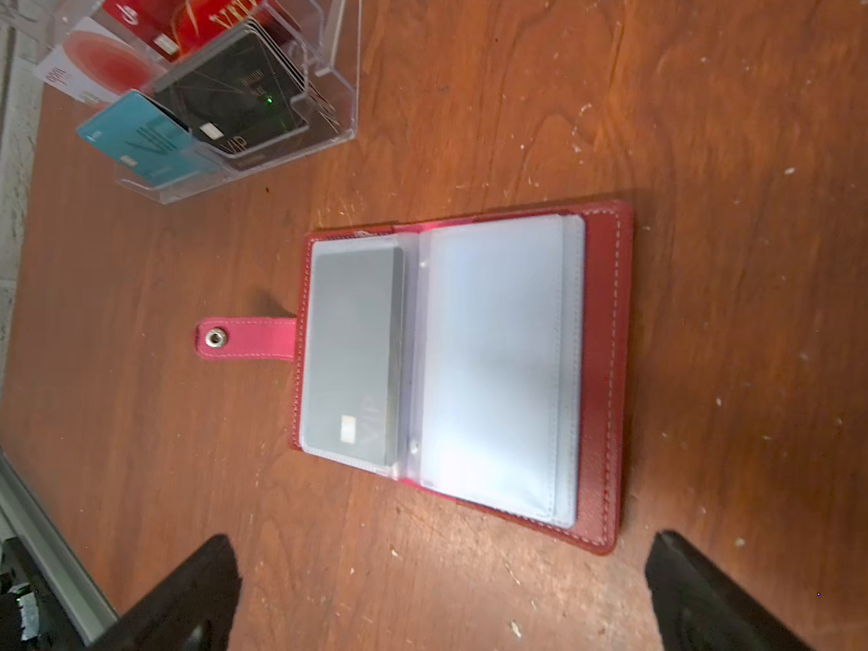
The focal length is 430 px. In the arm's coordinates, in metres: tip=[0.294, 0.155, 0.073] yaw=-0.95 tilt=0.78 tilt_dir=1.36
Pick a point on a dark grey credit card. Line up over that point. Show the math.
Dark grey credit card: pixel (354, 350)
Going straight down, the gripper lands at: (531, 487)
Offset right in the image ≈ -0.081 m
Offset up in the image ≈ 0.043 m
Image right, in the arm's axes = (cos(yaw), sin(yaw)) = (cos(-0.95), sin(-0.95)) = (0.582, -0.813)
Image up, in the arm's axes = (-sin(yaw), cos(yaw)) = (0.813, 0.582)
Move = offset right × image right + offset up × image up = -0.081 × (0.582, -0.813) + 0.043 × (0.813, 0.582) = (-0.012, 0.091) m
New position = tip + move = (0.294, 0.155) + (-0.012, 0.091) = (0.282, 0.246) m
Distance to move = √((-0.012)² + 0.091²) = 0.092 m
Lined up before the move (within 0.02 m)? 0.092 ≥ 0.02, so no
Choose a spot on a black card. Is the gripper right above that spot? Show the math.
Black card: pixel (234, 88)
Going straight down, the gripper lands at: (531, 487)
Offset right in the image ≈ -0.135 m
Offset up in the image ≈ 0.160 m
Image right, in the arm's axes = (cos(yaw), sin(yaw)) = (cos(-0.95), sin(-0.95)) = (0.582, -0.813)
Image up, in the arm's axes = (-sin(yaw), cos(yaw)) = (0.813, 0.582)
Move = offset right × image right + offset up × image up = -0.135 × (0.582, -0.813) + 0.160 × (0.813, 0.582) = (0.052, 0.203) m
New position = tip + move = (0.294, 0.155) + (0.052, 0.203) = (0.346, 0.358) m
Distance to move = √(0.052² + 0.203²) = 0.210 m
Lined up (within 0.02 m)? 0.210 ≥ 0.02, so no
